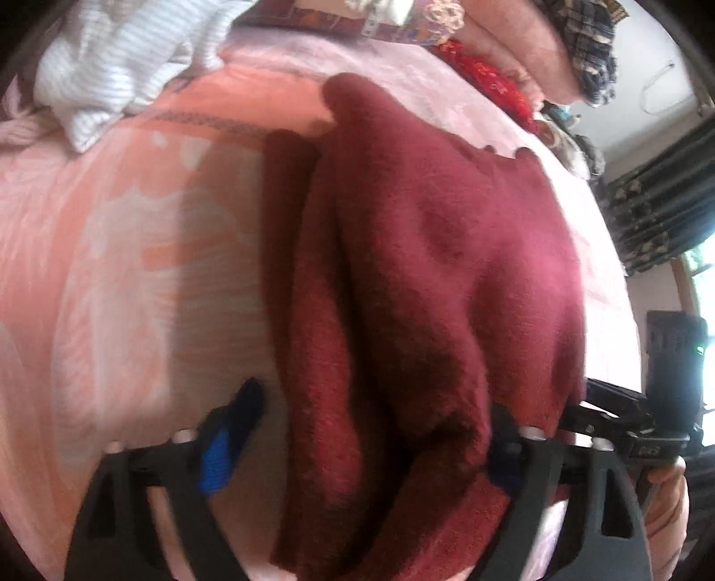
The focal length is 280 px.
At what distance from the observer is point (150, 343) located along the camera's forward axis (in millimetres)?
97

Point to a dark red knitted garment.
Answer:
[425, 277]

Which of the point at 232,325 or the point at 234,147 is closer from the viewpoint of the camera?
the point at 232,325

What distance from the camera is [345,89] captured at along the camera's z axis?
0.106 meters

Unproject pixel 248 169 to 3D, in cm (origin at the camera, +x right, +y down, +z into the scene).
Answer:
(-6.4, -8.0, 14.1)

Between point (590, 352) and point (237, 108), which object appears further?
point (590, 352)

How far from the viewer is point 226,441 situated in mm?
75

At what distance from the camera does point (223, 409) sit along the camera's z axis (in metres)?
0.086

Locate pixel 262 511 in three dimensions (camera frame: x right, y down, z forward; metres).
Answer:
(-0.043, 0.095, 0.094)

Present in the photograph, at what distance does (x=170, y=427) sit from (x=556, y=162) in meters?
0.778

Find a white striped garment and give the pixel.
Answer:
(120, 62)

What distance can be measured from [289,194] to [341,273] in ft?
0.239

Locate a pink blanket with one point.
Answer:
(111,267)

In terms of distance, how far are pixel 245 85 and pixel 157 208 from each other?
13.8cm

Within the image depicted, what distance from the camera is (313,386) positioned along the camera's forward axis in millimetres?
95

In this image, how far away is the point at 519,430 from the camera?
0.251 ft

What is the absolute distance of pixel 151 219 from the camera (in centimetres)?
11.1

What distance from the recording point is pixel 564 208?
0.356 m
